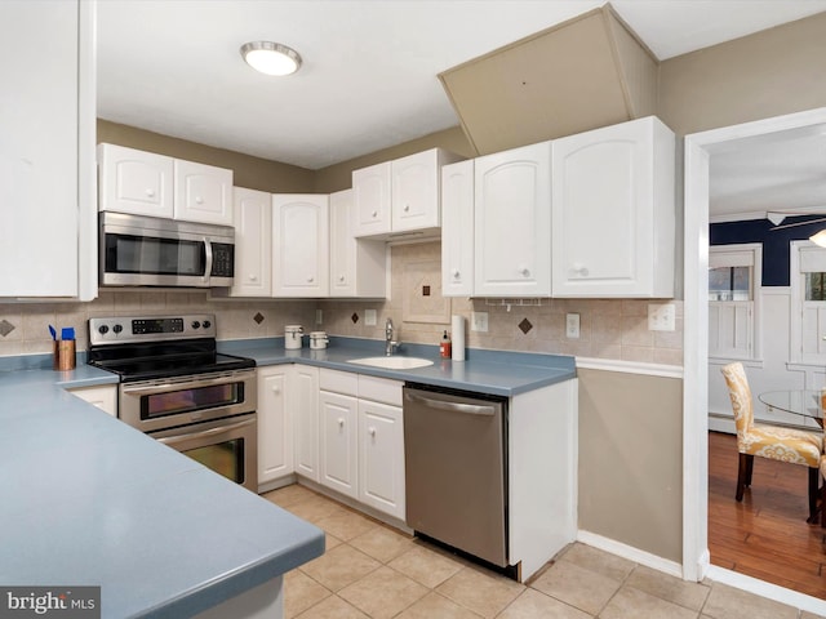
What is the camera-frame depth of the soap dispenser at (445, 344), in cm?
307.4
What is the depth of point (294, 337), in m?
3.752
